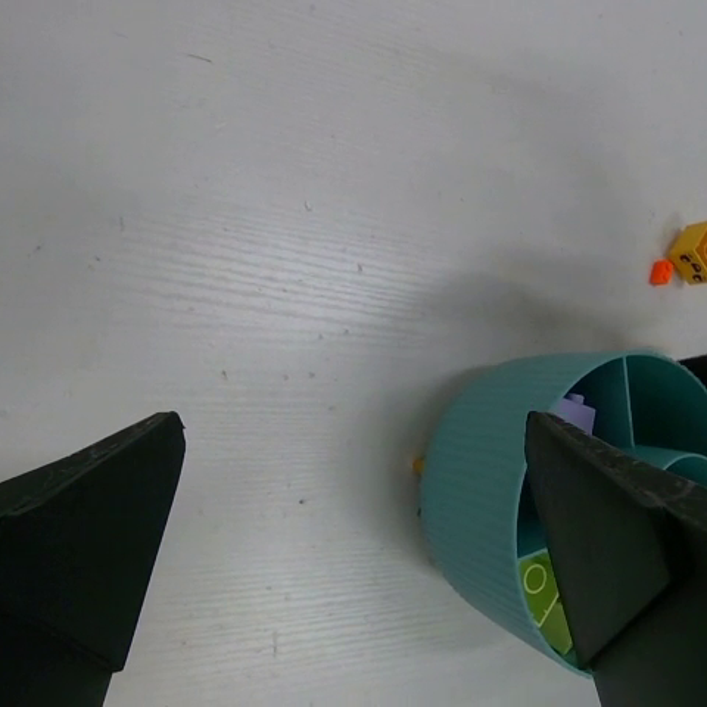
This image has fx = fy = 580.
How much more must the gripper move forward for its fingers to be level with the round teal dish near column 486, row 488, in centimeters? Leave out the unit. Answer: 3
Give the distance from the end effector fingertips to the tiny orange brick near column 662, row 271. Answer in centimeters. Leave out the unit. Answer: 34
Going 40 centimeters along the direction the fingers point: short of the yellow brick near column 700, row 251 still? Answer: nope
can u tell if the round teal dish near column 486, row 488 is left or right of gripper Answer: right
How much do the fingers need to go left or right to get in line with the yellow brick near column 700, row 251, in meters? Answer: right 0.24
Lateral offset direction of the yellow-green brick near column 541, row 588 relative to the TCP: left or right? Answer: right
